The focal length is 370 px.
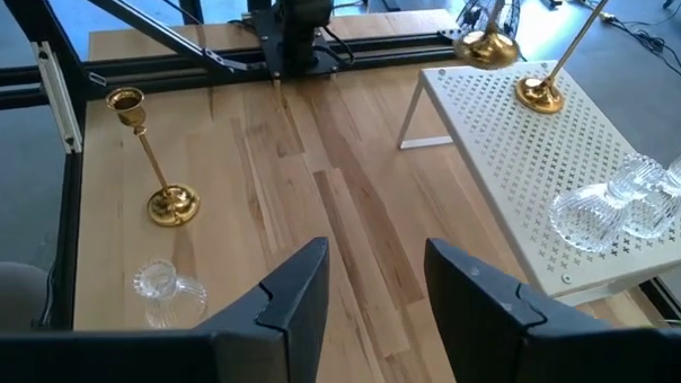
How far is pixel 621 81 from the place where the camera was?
223.4 cm

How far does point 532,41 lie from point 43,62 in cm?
272.7

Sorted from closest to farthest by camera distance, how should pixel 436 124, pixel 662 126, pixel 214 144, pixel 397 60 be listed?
pixel 214 144 → pixel 436 124 → pixel 397 60 → pixel 662 126

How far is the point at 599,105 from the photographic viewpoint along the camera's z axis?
207.1cm

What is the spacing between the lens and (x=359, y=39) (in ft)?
2.463

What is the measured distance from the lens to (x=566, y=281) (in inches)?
13.30

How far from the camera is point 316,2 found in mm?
580

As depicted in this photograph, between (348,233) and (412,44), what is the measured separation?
1.559ft

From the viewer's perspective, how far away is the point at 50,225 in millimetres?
482

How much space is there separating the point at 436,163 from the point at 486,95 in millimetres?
158

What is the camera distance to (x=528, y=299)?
6.7 cm

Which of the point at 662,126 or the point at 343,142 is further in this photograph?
the point at 662,126

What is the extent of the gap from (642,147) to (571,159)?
6.599 ft

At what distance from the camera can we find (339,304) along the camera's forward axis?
46.3 cm

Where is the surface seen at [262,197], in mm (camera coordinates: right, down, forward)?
(-114, 9, 536)

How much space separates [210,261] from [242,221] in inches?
2.75

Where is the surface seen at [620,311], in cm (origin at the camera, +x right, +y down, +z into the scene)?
(38.9, 16.7, 49.4)

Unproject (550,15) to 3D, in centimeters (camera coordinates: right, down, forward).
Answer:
(157.6, -132.4, 267.7)

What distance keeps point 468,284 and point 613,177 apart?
0.337 metres

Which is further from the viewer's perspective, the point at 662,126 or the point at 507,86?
the point at 662,126

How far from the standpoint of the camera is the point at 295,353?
0.065 m

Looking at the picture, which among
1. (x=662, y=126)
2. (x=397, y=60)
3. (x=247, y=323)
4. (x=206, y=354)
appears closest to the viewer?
(x=206, y=354)

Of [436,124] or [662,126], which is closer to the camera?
[436,124]
